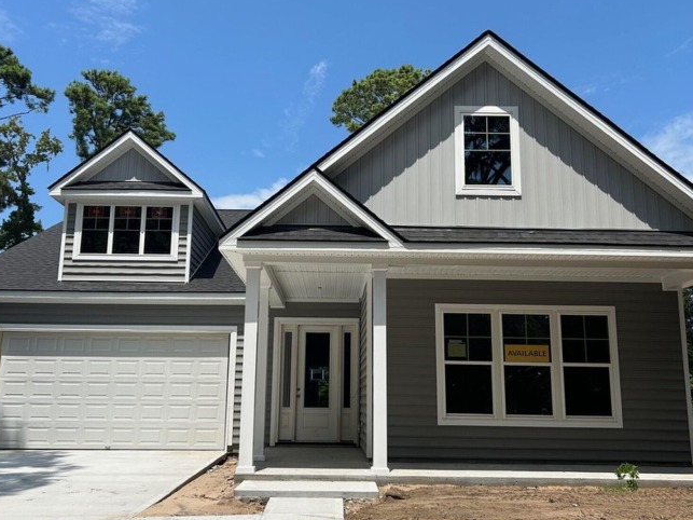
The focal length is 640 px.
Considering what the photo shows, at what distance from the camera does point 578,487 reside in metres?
7.96

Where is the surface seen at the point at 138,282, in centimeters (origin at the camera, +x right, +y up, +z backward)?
(-425, -45, -1293)

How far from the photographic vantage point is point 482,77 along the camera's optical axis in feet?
33.0

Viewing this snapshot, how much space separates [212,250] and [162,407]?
4.14 metres

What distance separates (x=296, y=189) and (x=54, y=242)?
29.8 ft

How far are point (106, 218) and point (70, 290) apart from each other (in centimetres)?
182

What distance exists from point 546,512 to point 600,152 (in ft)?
18.3

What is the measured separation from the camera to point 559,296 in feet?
32.7

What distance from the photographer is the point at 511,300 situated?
32.5ft

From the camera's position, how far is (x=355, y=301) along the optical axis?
41.2ft

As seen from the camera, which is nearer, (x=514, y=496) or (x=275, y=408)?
(x=514, y=496)

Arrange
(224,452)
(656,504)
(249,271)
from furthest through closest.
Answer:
1. (224,452)
2. (249,271)
3. (656,504)

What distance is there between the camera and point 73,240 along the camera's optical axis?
43.4 feet

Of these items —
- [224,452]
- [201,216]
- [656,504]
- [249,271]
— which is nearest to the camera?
[656,504]

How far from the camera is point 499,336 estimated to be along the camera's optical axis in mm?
9803

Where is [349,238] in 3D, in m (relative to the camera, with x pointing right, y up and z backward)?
(0.04, 0.27, -8.25)

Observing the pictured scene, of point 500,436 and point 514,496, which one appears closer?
point 514,496

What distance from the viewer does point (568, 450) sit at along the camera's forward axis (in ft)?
31.2

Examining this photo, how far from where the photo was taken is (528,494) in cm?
753

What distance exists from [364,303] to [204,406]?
13.0 ft

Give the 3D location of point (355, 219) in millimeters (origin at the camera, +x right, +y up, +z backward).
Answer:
(114, 542, -8547)

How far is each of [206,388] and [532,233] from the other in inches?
274

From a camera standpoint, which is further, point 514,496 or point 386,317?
point 386,317
